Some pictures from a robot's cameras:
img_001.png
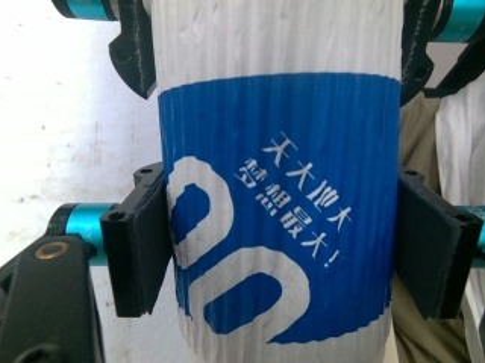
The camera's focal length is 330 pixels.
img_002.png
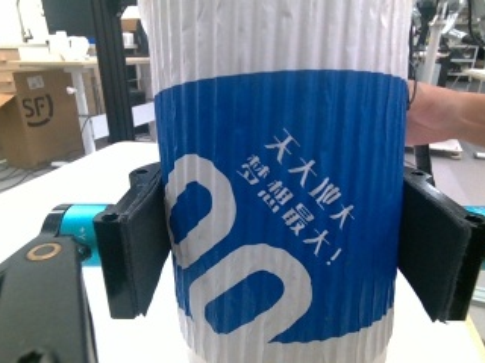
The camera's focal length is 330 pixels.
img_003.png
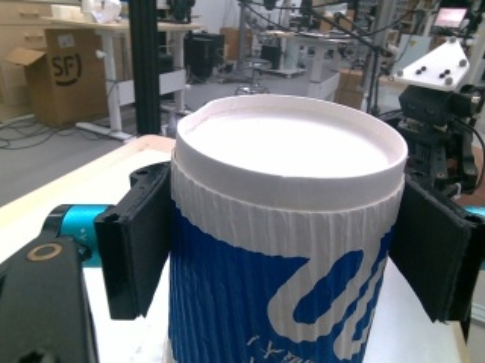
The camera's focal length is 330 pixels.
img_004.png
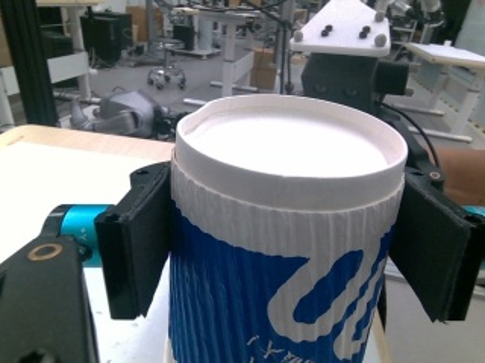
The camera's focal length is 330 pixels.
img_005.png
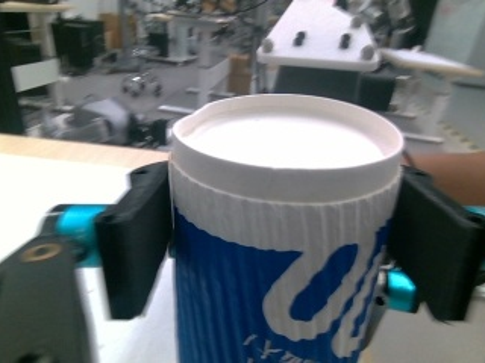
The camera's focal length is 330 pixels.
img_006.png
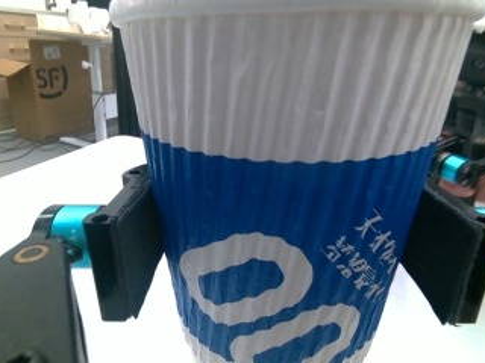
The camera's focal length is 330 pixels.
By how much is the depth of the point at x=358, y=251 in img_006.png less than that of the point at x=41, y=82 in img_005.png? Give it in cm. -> 216.2
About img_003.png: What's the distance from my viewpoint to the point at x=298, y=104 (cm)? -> 11.8
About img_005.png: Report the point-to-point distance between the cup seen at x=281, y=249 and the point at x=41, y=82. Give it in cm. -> 265.0
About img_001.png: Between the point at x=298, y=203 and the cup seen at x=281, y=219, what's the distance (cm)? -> 0.5
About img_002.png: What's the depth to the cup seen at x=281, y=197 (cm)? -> 6.7
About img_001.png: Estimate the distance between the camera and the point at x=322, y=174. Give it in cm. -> 6.4
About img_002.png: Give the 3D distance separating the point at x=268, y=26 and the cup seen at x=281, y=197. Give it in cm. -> 3.3
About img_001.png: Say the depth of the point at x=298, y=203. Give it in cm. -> 6.5
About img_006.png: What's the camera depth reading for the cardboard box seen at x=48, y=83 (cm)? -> 216.4
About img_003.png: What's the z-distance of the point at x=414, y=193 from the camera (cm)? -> 8.7
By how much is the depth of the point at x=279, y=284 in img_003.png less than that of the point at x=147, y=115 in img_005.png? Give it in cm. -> 251.0
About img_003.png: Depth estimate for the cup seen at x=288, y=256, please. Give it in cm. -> 7.2
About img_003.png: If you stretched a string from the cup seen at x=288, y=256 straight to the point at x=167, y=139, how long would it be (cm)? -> 69.3
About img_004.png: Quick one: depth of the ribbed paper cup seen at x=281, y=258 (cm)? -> 7.2
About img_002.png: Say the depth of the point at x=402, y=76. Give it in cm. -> 7.2
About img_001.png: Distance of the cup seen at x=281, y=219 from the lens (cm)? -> 6.6
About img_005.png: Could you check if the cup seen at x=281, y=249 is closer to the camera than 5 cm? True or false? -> false
